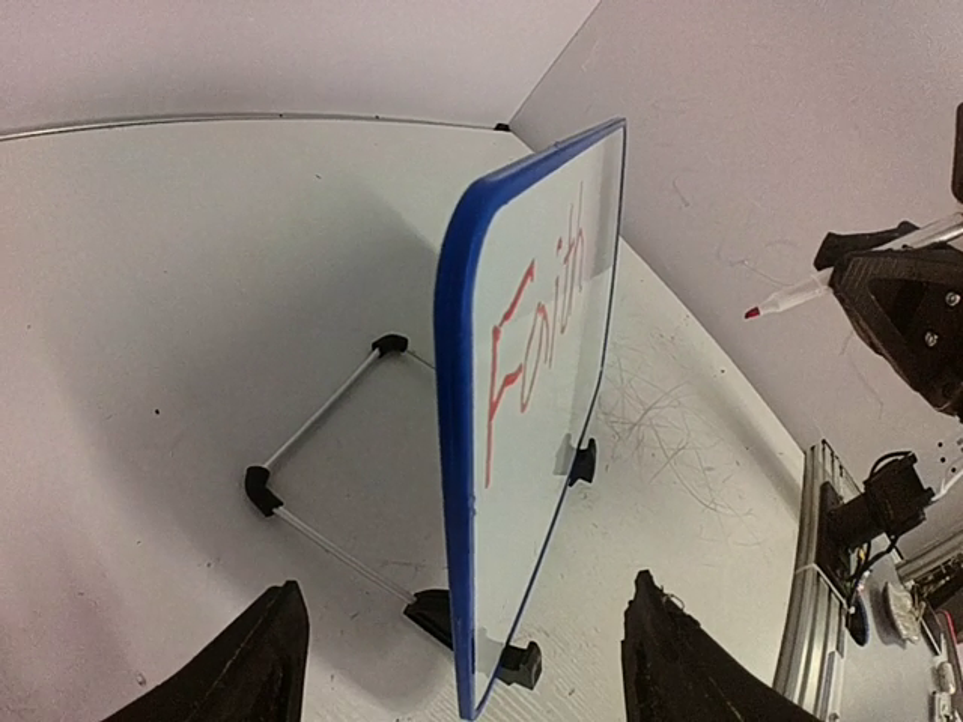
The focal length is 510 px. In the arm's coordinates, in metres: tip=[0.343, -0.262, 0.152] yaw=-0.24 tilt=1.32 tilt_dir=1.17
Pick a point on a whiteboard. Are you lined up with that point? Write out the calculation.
Whiteboard: at (500, 248)
Where the gripper would land, going straight down: (294, 690)
Gap right in the image: about -0.021 m, after correcting for the viewing angle (in raw pixels, the point is right of the landing spot)
Gap up in the image: about 0.051 m
Image right, in the arm's axes = (cos(yaw), sin(yaw)) = (cos(-0.24), sin(-0.24)) = (0.971, -0.238)
Image up, in the arm's axes = (-sin(yaw), cos(yaw)) = (0.238, 0.971)
Move = gap right * image right + gap up * image up = -0.021 * (0.971, -0.238) + 0.051 * (0.238, 0.971) = (-0.008, 0.055) m
Target = tip + move = (0.343, -0.262) + (-0.008, 0.055) = (0.335, -0.207) m
Distance to move = sqrt((-0.008)^2 + 0.055^2) = 0.056 m
Lined up (within 0.02 m)? 0.056 >= 0.02, so no
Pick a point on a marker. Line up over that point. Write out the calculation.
Marker: at (817, 286)
Where the gripper would land, going straight down: (294, 690)
Gap right in the image: about 0.123 m
Gap up in the image: about 0.116 m
Image right, in the arm's axes = (cos(yaw), sin(yaw)) = (cos(-0.24), sin(-0.24)) = (0.971, -0.238)
Image up, in the arm's axes = (-sin(yaw), cos(yaw)) = (0.238, 0.971)
Move = gap right * image right + gap up * image up = 0.123 * (0.971, -0.238) + 0.116 * (0.238, 0.971) = (0.147, 0.083) m
Target = tip + move = (0.343, -0.262) + (0.147, 0.083) = (0.490, -0.179) m
Distance to move = sqrt(0.147^2 + 0.083^2) = 0.169 m
Lined up to begin with (within 0.02 m)? 0.169 >= 0.02, so no
